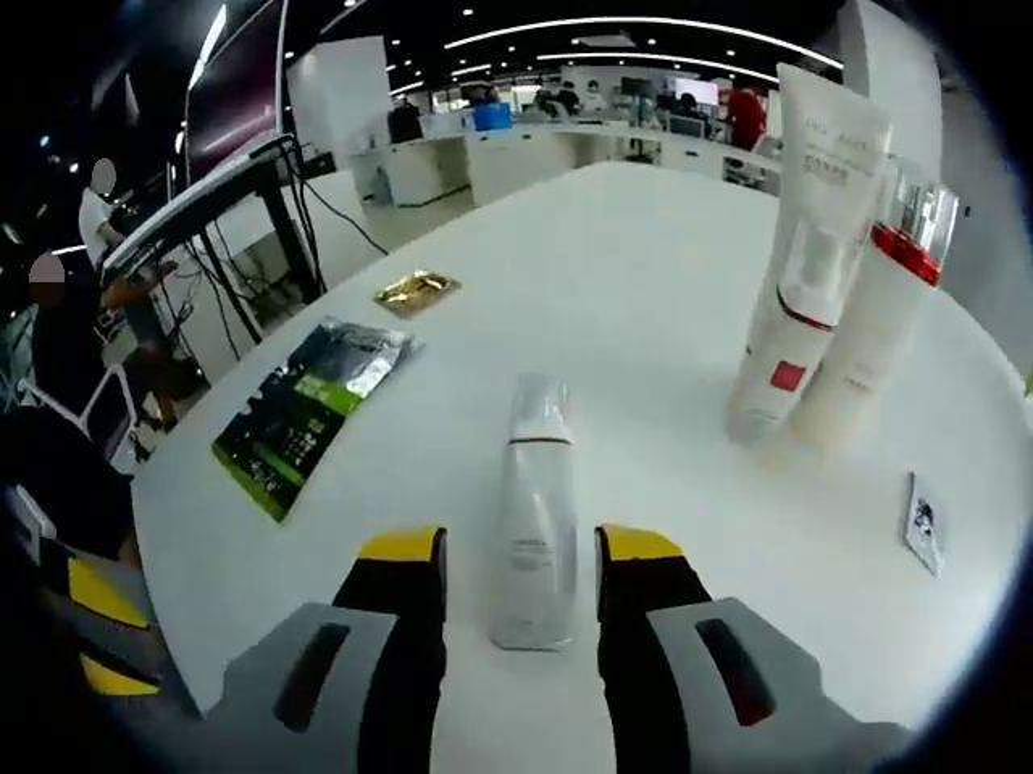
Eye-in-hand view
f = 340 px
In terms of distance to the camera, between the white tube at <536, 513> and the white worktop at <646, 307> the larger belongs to the white worktop.
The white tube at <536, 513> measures 28 millimetres across.
